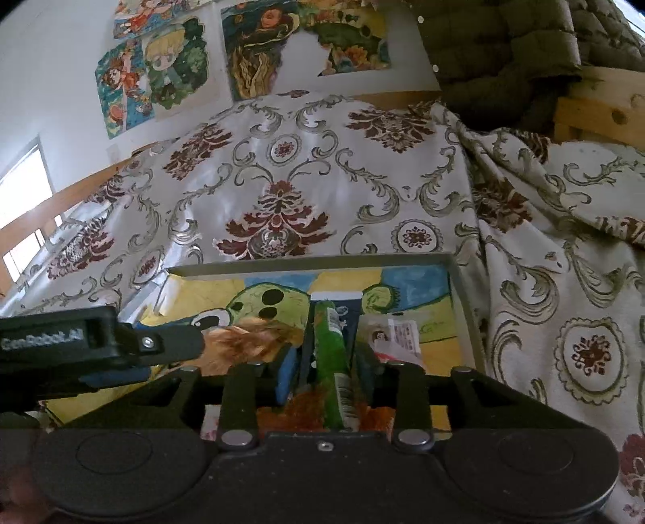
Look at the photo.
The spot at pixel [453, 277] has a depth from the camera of 0.270 m.
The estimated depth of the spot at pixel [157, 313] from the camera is 0.325 m.
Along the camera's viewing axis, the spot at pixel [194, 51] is 0.740 m out.
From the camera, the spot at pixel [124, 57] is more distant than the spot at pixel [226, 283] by 0.358 m.
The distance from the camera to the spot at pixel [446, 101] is 0.601 m.
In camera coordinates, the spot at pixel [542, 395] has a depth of 0.156 m.
